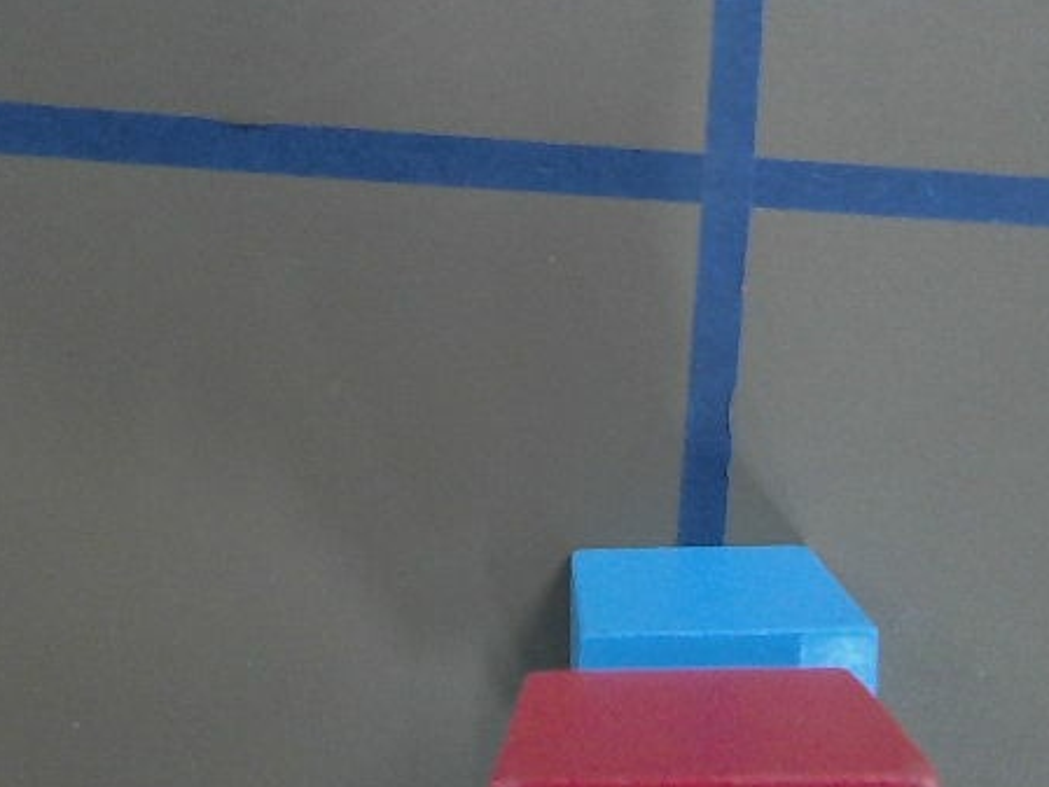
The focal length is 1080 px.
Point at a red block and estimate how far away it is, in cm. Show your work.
Position in the image: (629, 769)
Endpoints: (498, 768), (931, 768)
Size in the image = 931 - 498 = 433 px
Actual size: about 5.0 cm
Depth = focal length * actual size / size in the image = 1080 * 5.0 / 433 = 12.5 cm
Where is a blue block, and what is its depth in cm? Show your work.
Position in the image: (811, 613)
Endpoints: (572, 597), (870, 621)
Size in the image = sqrt((870 - 572)^2 + (621 - 597)^2) = 299 px
Actual size: about 5.1 cm
Depth = focal length * actual size / size in the image = 1080 * 5.1 / 299 = 18.4 cm
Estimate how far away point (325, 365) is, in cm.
21.3
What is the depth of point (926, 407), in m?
0.221
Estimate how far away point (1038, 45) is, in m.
0.216
